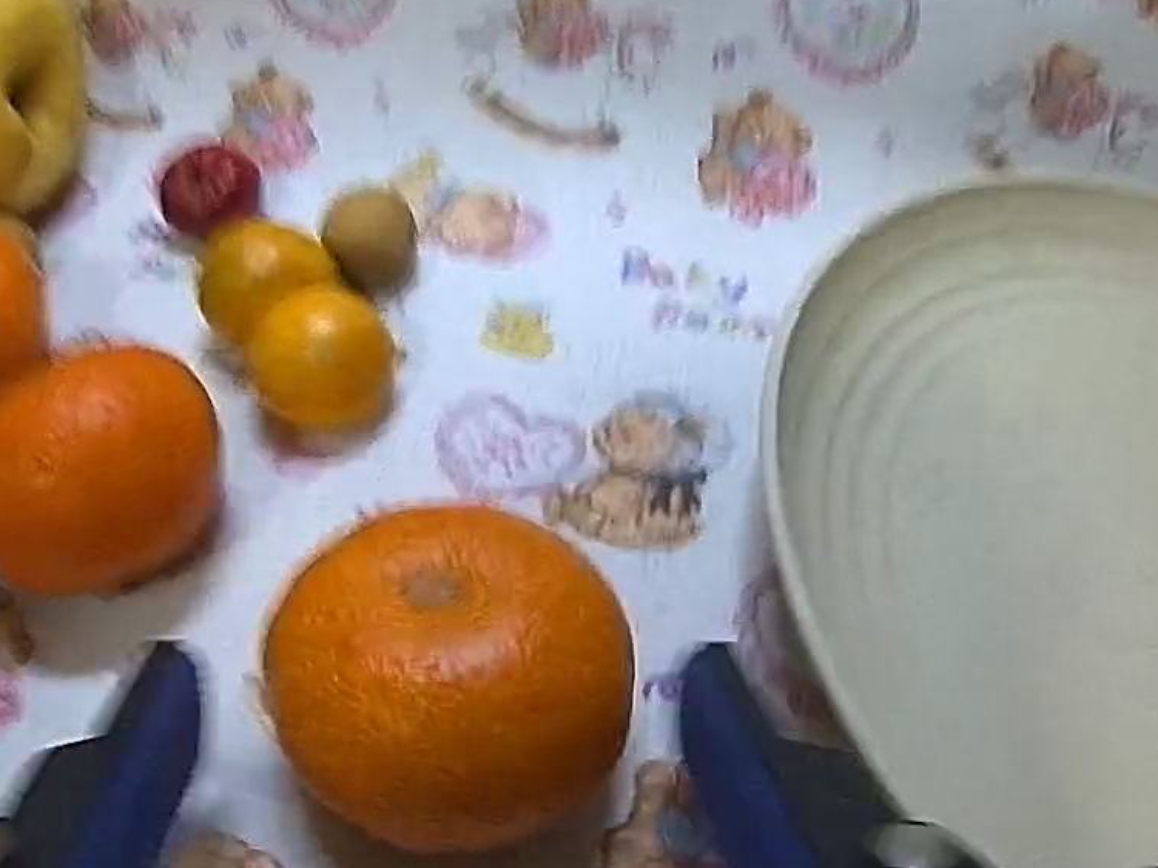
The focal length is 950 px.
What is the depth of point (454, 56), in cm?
23.4
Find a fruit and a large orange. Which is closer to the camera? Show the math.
Fruit: at (444, 663), depth ≈ 11.1 cm
Large orange: at (85, 481), depth ≈ 14.0 cm
Depths: 11.1 < 14.0
Closer: fruit
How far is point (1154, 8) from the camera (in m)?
0.168
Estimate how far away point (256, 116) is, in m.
0.255
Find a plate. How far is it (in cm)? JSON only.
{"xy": [1147, 558], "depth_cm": 14.1}
